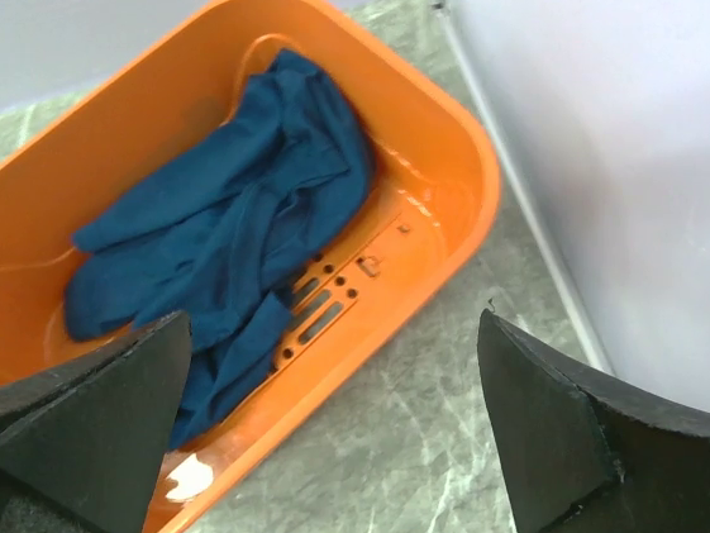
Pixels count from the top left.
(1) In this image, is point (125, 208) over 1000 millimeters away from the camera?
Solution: no
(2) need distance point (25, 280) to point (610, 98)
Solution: ~479 millimeters
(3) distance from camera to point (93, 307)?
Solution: ~427 millimeters
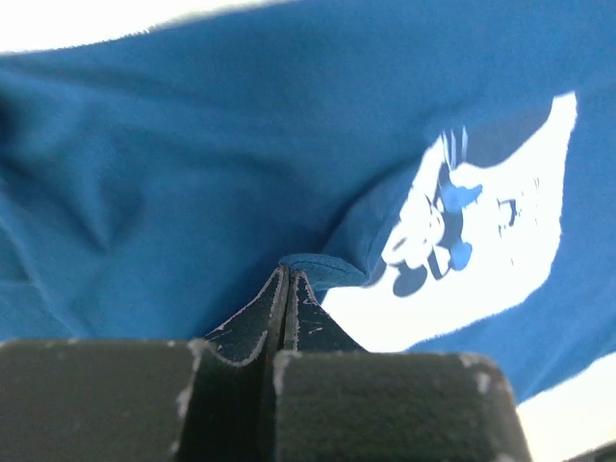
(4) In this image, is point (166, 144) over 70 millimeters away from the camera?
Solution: yes
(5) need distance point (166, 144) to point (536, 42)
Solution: ~193 millimeters
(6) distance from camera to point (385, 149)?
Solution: ~192 millimeters
